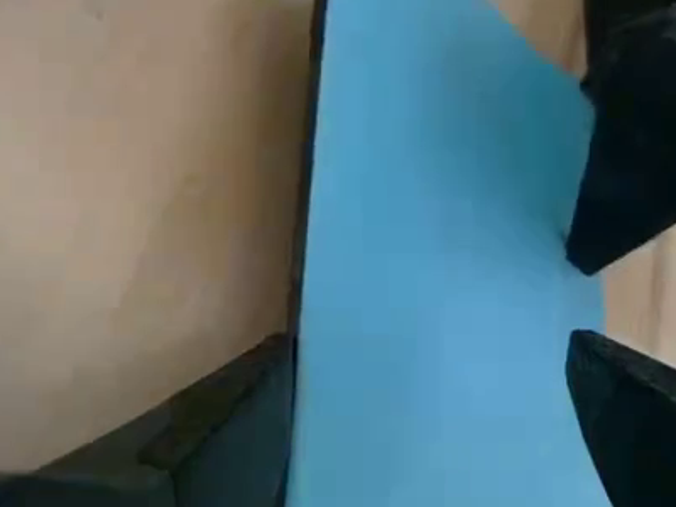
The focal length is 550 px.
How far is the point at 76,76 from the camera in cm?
10.9

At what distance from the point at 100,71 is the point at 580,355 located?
106 millimetres

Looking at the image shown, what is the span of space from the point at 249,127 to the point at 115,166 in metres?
0.033

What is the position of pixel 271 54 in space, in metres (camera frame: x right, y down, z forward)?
(-0.016, -0.049, 0.138)

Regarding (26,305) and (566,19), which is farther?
(566,19)

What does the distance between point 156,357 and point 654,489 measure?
91 millimetres

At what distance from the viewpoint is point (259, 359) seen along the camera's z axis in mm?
90

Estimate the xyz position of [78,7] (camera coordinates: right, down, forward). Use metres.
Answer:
(-0.050, -0.047, 0.111)

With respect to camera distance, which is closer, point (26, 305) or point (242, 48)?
point (26, 305)

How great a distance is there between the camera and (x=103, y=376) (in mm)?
106

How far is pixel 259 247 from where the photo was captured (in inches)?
5.12

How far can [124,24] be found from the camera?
0.380 feet

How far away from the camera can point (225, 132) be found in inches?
5.03

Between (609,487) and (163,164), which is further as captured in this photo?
(163,164)

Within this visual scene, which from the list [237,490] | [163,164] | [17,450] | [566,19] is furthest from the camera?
[566,19]

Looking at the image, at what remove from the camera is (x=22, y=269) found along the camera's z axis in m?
0.100

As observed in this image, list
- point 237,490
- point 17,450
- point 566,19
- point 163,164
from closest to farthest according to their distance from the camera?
point 237,490, point 17,450, point 163,164, point 566,19

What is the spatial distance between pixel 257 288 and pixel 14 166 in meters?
0.052

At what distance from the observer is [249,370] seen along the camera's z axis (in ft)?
0.275

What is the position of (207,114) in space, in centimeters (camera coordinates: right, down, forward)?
(-2.9, -3.1, 12.5)

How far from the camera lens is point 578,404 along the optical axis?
0.096 m

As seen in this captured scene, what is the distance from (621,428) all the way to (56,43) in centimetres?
12.0

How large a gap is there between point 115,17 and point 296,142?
4.7cm
